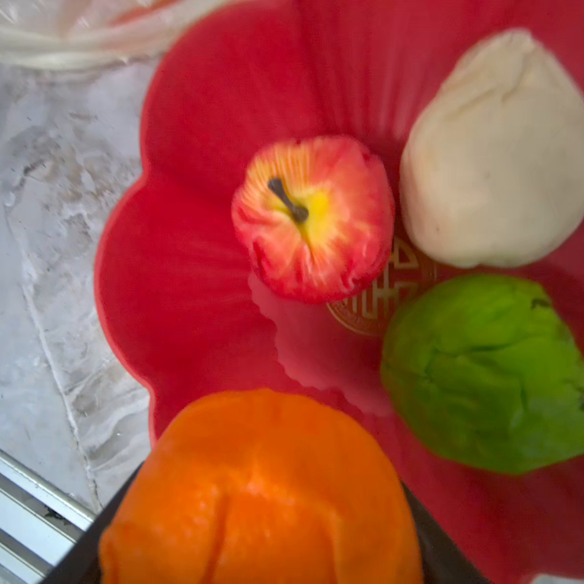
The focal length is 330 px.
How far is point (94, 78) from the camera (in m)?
0.20
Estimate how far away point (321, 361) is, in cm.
17.9
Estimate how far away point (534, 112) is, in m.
0.10
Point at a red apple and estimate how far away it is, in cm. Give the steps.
Position in the image: (314, 197)
Edges: (235, 230), (394, 211)
Size in the image = sqrt((394 - 235)^2 + (230 - 211)^2) = 160 px
Physical size: about 5.7 cm
Distance from the camera = focal length * physical size / size in the image = 330 * 5.7 / 160 = 11.8 cm
